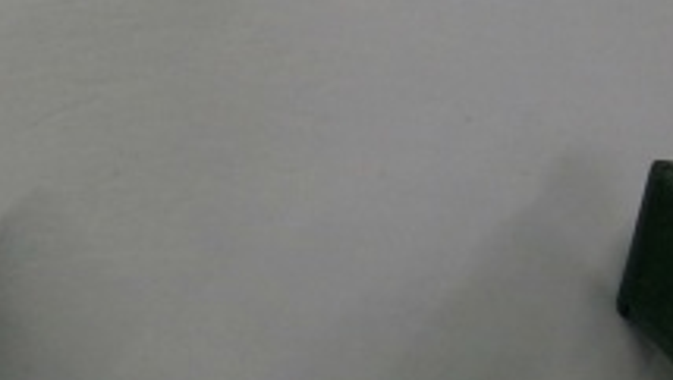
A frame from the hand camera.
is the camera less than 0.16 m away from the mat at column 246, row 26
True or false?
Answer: True
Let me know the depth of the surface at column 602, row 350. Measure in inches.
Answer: 4.0 in
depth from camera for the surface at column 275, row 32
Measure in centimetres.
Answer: 11.8 cm
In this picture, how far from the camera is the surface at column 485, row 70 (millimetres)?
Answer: 120 mm
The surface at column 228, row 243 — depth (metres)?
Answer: 0.101 m
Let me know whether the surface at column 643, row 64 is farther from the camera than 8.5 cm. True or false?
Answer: True
